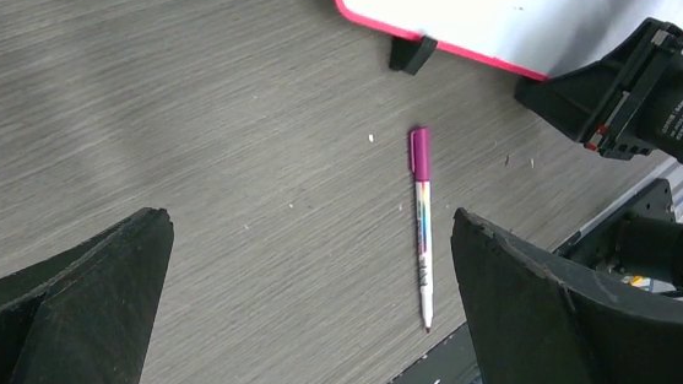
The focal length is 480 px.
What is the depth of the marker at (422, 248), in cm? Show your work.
Physical span ≈ 16.8 cm
Endpoints: (418, 126), (425, 327)
Span in the image = √((425 - 418)² + (327 - 126)²) = 201 px
Distance = focal length × physical span / span in the image = 480 × 16.8 / 201 = 40.1 cm
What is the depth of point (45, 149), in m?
0.260
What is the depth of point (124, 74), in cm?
27.7
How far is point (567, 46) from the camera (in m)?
0.392
